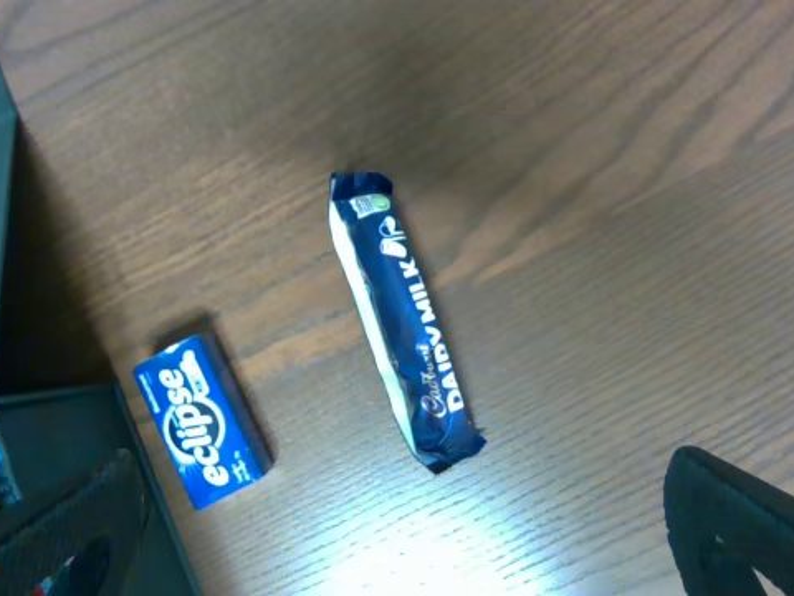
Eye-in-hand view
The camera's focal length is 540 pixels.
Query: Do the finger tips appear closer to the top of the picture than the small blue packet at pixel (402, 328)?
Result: No.
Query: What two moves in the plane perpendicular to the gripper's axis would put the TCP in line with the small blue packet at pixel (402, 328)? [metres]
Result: Right: 0.002 metres / down: 0.046 metres.
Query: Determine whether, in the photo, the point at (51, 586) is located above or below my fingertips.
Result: Below.
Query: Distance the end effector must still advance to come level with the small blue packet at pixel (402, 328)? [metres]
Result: 0.148 metres.
